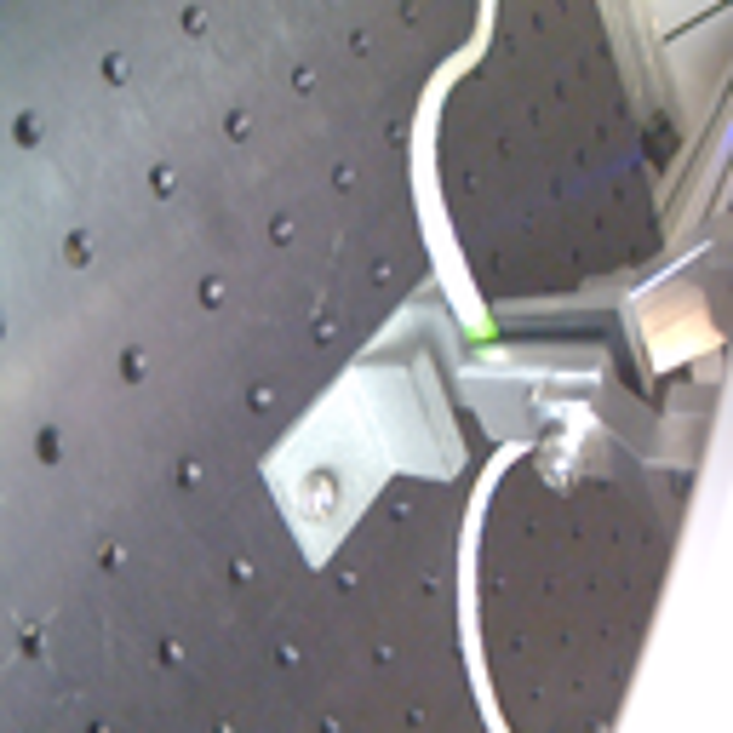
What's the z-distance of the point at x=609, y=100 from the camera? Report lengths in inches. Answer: 10.7in
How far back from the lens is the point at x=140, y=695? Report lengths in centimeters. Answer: 13.7cm
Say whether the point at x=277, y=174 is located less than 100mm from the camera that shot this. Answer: no
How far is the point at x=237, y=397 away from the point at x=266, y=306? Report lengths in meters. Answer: 0.020m
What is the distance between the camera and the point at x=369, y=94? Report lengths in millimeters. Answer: 181mm
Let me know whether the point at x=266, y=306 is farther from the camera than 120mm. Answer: yes
